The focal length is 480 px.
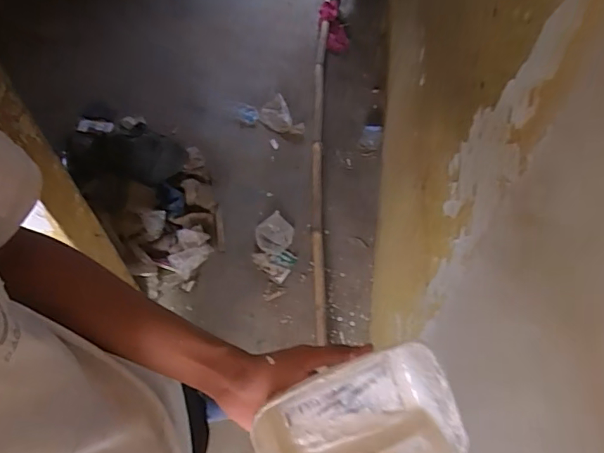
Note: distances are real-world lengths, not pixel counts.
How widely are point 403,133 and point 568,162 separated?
35.19 inches

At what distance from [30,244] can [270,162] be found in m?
1.475

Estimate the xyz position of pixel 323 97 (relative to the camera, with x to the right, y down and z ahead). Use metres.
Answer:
(0.080, -0.498, 1.890)

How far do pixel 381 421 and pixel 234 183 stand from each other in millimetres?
1526

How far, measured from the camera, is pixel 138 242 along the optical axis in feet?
5.151

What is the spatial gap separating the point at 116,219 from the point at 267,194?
0.546 m

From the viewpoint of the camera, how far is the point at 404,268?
4.158 feet

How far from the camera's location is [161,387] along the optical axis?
1.584 feet

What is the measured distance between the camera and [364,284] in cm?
163.7

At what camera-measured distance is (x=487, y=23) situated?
2.536 feet

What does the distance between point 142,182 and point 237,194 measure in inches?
17.17

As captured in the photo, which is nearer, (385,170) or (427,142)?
(427,142)

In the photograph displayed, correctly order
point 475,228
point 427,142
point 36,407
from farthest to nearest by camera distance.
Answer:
1. point 427,142
2. point 475,228
3. point 36,407

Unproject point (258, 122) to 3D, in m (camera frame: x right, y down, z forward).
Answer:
(-0.174, -0.414, 1.930)

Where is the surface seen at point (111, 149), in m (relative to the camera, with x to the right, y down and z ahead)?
(-0.601, -0.245, 1.501)

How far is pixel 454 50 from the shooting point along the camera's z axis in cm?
92.7

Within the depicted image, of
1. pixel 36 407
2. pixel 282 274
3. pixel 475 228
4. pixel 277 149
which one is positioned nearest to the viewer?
pixel 36 407

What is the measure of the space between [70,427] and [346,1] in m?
2.303

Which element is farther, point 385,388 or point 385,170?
point 385,170

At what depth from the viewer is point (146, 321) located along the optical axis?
0.454 meters

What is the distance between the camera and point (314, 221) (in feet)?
5.768

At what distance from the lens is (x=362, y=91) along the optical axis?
1.995 m

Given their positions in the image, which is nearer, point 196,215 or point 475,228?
point 475,228
